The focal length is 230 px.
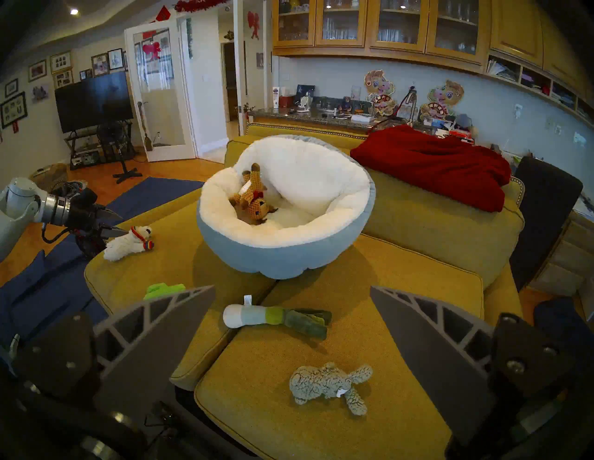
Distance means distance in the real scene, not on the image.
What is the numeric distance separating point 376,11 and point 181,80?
279.0cm

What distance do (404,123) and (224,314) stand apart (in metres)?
1.900

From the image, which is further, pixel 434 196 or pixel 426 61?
pixel 426 61

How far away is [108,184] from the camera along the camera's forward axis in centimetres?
278.6

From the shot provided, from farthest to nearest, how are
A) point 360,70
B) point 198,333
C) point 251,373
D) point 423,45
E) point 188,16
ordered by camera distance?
1. point 188,16
2. point 360,70
3. point 423,45
4. point 198,333
5. point 251,373

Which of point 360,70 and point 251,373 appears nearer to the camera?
point 251,373

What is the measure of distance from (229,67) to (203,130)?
1347 mm

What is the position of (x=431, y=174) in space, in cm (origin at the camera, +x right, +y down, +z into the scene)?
(46.2, -17.9, 71.3)

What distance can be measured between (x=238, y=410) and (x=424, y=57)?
2.119 meters

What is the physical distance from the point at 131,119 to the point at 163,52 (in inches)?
54.82

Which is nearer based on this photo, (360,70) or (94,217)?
(94,217)

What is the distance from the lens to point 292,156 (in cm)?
63.8

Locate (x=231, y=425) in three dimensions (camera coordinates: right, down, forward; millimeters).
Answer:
(-122, 394, 389)

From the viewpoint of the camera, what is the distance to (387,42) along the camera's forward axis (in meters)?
1.420

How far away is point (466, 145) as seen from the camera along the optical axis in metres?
0.812

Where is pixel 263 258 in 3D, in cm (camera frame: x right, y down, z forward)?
(-6.4, 6.6, 48.5)

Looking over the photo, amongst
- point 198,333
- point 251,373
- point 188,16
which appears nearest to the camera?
point 251,373

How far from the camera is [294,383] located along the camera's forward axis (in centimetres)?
37.7

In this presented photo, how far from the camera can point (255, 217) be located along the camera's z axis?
702mm

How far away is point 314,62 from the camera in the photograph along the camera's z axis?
6.574ft

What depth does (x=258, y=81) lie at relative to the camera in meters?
2.168

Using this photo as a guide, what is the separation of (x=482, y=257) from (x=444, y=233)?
0.153 metres

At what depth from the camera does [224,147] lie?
13.008 ft
